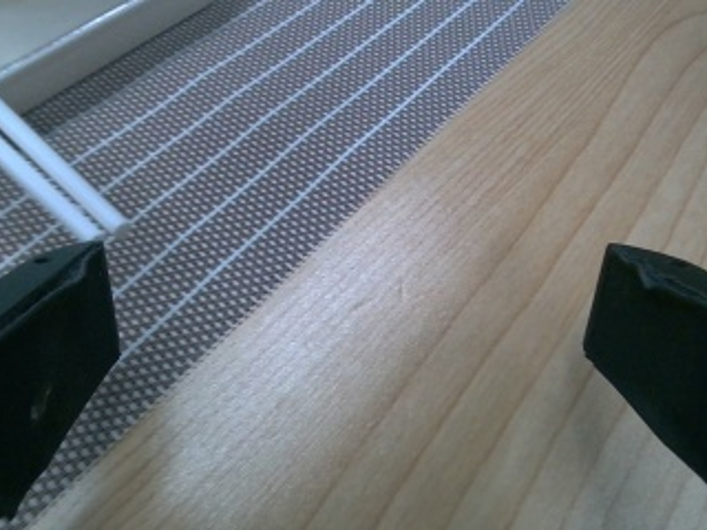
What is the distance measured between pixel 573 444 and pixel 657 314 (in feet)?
0.126

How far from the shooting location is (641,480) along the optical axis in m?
0.100

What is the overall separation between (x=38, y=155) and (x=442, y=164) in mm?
98

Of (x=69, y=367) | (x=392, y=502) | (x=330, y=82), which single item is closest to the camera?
(x=69, y=367)

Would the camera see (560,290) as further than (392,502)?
Yes

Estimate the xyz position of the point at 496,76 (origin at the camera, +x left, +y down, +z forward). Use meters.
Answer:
(-0.044, -0.059, 0.153)

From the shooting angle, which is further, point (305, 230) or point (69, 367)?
point (305, 230)

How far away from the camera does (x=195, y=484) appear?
0.090 metres

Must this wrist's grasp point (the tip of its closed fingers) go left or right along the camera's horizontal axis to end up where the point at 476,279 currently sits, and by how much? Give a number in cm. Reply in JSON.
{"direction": "right", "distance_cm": 3.2}

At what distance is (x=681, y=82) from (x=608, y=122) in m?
0.035

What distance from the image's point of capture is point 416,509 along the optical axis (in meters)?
0.093

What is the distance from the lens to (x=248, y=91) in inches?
5.46

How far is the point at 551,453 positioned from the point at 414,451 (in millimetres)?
28

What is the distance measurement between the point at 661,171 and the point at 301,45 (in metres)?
0.113

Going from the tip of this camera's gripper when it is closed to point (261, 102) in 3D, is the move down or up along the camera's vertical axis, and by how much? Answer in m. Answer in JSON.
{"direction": "up", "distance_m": 0.042}

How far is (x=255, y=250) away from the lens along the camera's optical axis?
0.115 metres

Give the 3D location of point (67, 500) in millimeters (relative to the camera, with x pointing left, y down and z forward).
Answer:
(54, 44, 86)

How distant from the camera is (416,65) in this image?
151 mm

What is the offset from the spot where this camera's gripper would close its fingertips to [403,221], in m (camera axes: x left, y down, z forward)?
(-0.015, -0.006, 0.016)

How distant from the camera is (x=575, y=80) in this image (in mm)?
156

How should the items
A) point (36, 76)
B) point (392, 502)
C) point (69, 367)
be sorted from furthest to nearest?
point (36, 76) > point (392, 502) > point (69, 367)

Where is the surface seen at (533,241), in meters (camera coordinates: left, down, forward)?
(-0.045, -0.006, 0.125)

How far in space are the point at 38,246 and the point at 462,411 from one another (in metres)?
0.104

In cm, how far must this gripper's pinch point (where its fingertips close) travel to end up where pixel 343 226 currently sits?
1.4

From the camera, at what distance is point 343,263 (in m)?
0.116

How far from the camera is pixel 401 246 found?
0.120 meters

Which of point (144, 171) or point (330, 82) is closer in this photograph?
point (144, 171)
